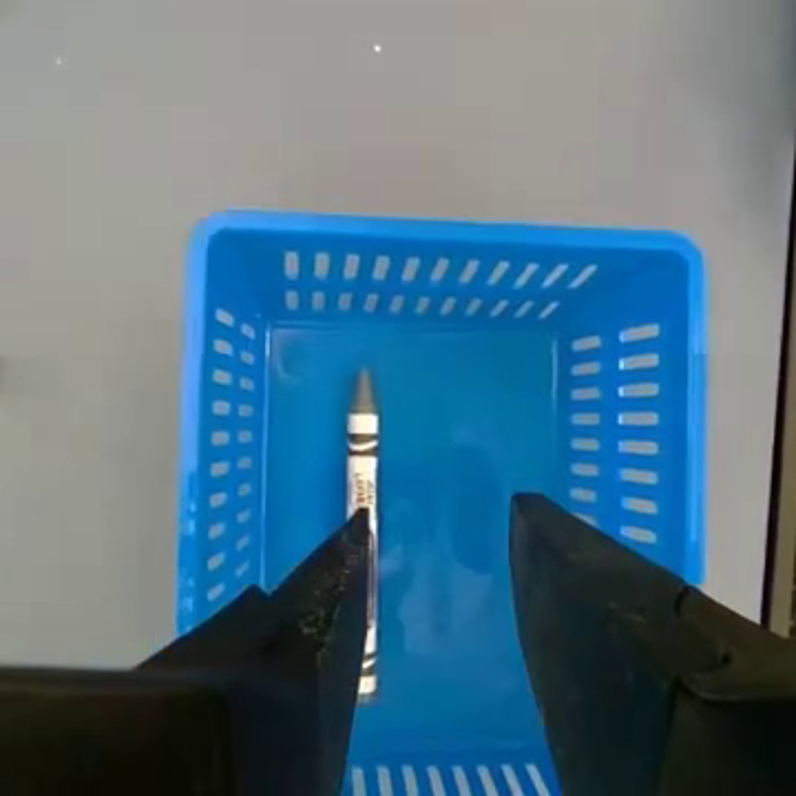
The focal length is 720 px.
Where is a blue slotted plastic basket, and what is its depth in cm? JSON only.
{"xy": [522, 328], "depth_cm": 21.0}
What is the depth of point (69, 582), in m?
0.20
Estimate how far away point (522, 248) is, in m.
0.16
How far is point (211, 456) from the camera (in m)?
0.15
